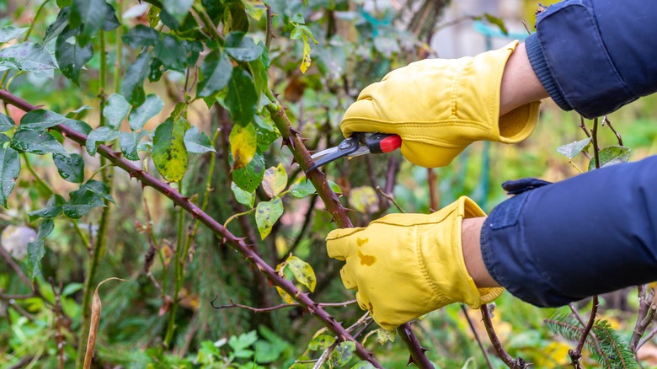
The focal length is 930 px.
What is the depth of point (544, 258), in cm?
87.5
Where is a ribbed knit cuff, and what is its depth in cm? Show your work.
Pixel: (544, 71)
Edge pixels: (527, 37), (563, 109)
Size in the image = sqrt((563 - 527)**2 + (109 - 37)**2) = 80 px
Real size ~ 8.2 cm
Depth = focal length * real size / size in the image = 930 * 8.2 / 80 = 95.3 cm
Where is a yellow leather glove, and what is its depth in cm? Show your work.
Pixel: (440, 108)
Edge pixels: (344, 116), (536, 101)
Size in the image = sqrt((536 - 344)**2 + (116 - 101)**2) = 193 px
Real size ~ 20.0 cm
Depth = focal length * real size / size in the image = 930 * 20.0 / 193 = 96.4 cm
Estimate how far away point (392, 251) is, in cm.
93.9
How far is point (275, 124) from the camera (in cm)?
95.2
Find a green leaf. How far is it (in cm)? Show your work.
Pixel: (170, 149)
Edge pixels: (170, 181), (171, 119)
Size in the image = sqrt((171 - 170)**2 + (181 - 119)**2) = 62 px
Real size ~ 6.1 cm
Depth = focal length * real size / size in the image = 930 * 6.1 / 62 = 91.5 cm
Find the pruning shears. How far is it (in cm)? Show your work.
Pixel: (357, 147)
Edge pixels: (311, 157), (400, 137)
Size in the image = sqrt((400 - 311)**2 + (157 - 137)**2) = 91 px
Real size ~ 9.9 cm
Depth = focal length * real size / size in the image = 930 * 9.9 / 91 = 101.2 cm
